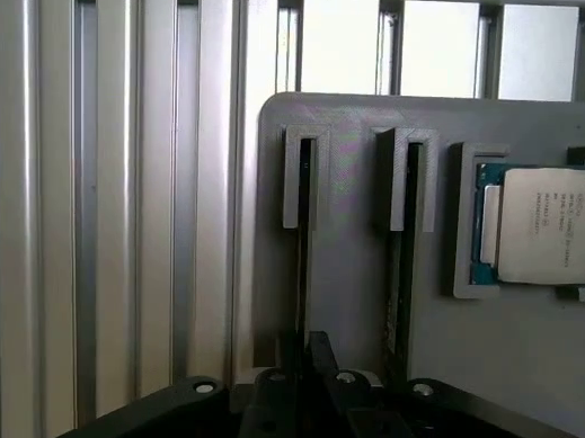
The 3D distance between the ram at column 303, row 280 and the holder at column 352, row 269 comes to 21 mm.
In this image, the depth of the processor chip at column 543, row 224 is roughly 163 mm.
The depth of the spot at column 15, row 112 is 169 mm.
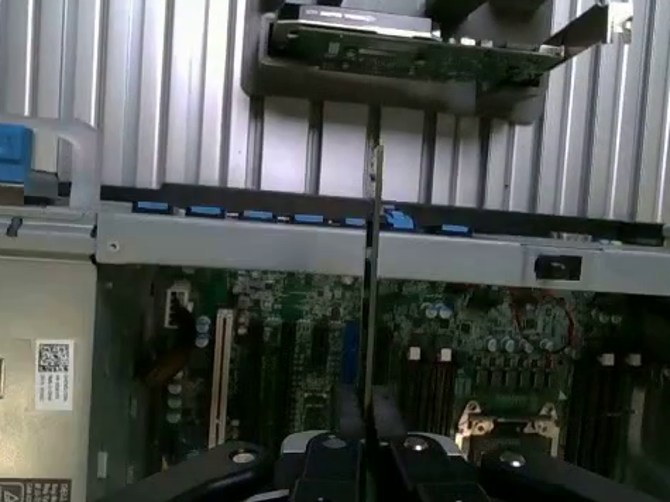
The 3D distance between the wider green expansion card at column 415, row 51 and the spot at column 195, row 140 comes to 148 mm.
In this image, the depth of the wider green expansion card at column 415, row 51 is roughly 303 mm.
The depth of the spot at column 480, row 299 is 373 mm.
